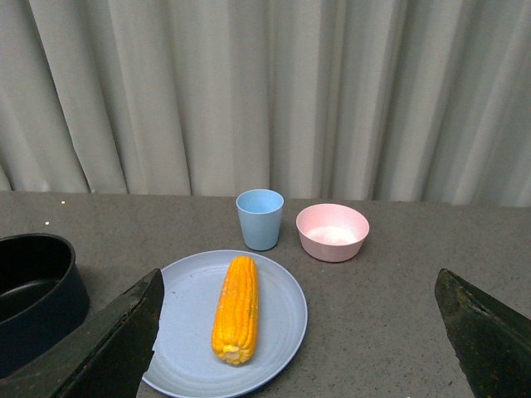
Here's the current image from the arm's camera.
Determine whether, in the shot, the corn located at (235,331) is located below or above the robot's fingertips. Below.
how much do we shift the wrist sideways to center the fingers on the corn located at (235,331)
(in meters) 0.042m left.
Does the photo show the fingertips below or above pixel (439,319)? Above.
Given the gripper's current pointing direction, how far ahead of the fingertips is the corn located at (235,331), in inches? Around 6.5in.
